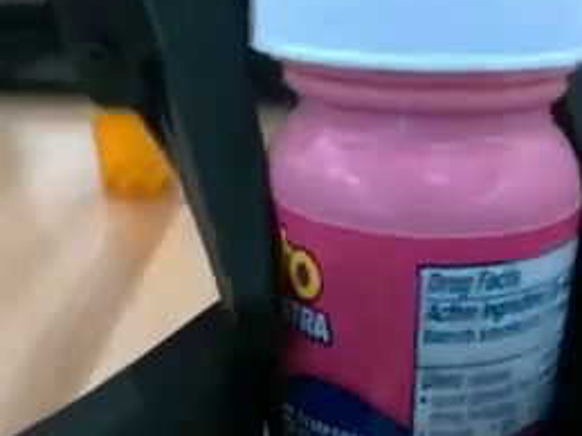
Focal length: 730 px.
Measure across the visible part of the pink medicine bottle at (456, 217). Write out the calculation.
Physical size ≈ 3.3 cm
Edge pixels: (278, 209), (579, 223)
Apparent size = √((579 - 278)² + (223 - 209)²) = 301 px
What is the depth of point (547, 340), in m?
0.081
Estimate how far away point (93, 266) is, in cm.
32.7
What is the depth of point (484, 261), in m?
0.073
